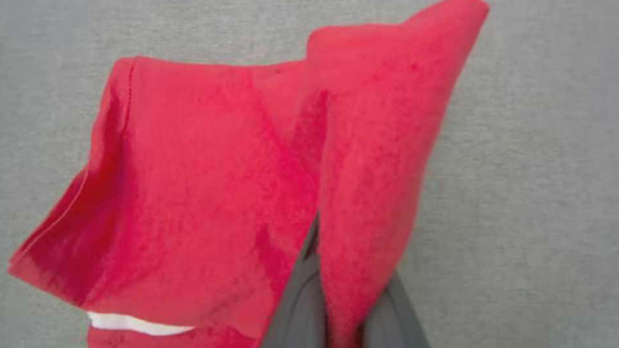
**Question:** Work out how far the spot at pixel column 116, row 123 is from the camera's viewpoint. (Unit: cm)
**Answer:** Roughly 18.7cm from the viewpoint.

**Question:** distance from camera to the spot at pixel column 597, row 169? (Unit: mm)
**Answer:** About 182mm from the camera.

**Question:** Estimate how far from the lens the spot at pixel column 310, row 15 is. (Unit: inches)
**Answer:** The spot at pixel column 310, row 15 sits about 9.0in away.

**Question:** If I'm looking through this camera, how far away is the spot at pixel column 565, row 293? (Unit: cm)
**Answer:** 16.9cm, roughly.

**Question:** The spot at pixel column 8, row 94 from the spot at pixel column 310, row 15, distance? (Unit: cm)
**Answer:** About 22.8cm.

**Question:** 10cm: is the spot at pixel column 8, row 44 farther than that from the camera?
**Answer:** Yep

